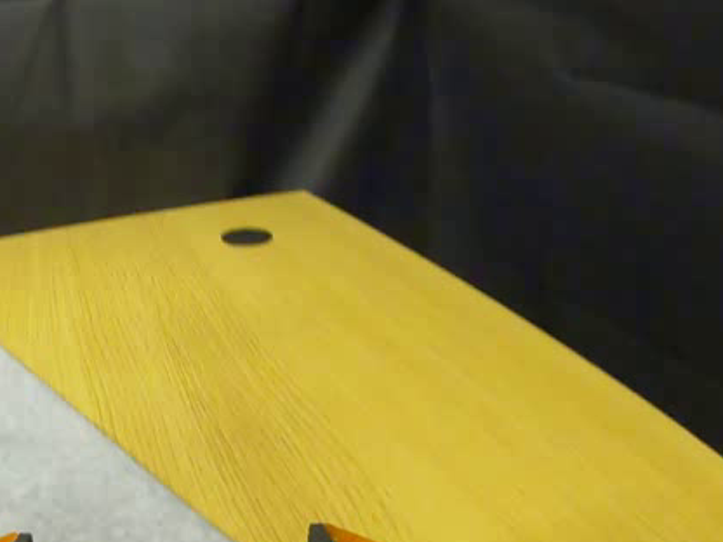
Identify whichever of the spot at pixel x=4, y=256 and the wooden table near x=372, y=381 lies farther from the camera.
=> spot at pixel x=4, y=256
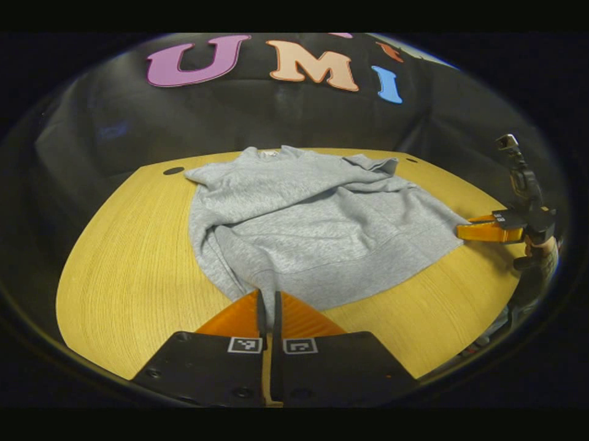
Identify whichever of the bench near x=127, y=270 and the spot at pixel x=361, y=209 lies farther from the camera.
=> spot at pixel x=361, y=209
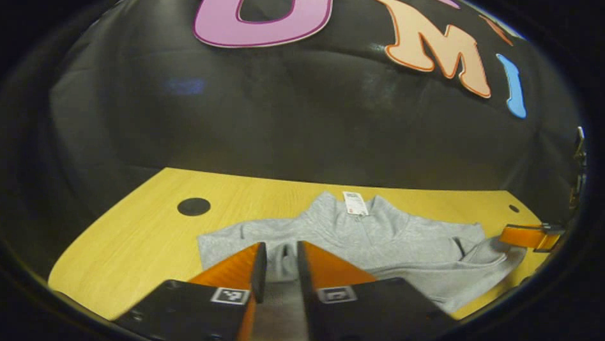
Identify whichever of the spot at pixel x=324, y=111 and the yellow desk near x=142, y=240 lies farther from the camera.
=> spot at pixel x=324, y=111
